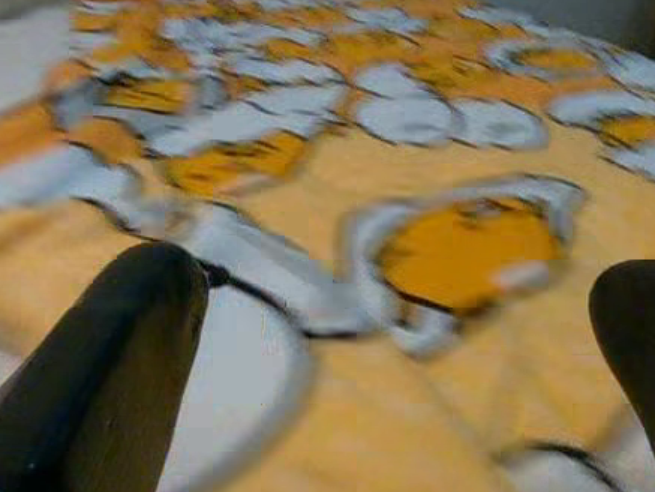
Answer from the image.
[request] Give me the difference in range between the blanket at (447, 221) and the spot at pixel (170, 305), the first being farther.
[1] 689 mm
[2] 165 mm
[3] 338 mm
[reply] [3] 338 mm
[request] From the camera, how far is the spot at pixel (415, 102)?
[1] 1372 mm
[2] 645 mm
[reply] [2] 645 mm
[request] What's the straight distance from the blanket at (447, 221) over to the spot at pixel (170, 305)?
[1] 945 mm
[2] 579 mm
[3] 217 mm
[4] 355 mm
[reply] [4] 355 mm
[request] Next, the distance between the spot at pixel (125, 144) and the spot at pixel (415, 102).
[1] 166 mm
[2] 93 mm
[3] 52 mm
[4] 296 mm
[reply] [4] 296 mm
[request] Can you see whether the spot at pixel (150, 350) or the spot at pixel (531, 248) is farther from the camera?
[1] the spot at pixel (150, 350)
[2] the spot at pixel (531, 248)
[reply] [2] the spot at pixel (531, 248)
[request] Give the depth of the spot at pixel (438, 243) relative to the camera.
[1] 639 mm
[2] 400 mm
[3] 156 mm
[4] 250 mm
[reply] [2] 400 mm
